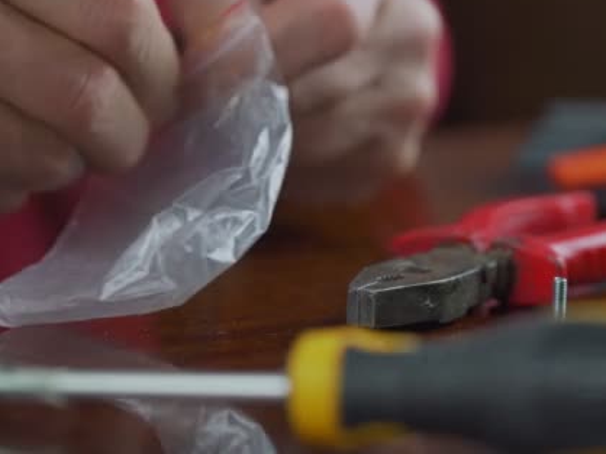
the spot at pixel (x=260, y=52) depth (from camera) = 66.9 cm.
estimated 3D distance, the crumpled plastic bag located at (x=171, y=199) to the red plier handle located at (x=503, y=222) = 11.5 cm.
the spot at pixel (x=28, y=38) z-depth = 62.2 cm.
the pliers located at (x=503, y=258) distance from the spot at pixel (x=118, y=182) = 16.1 cm.
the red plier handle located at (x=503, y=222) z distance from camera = 67.8 cm.
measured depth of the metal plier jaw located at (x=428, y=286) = 57.3 cm.
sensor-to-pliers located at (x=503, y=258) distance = 60.7 cm.
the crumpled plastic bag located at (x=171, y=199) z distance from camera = 65.6 cm.
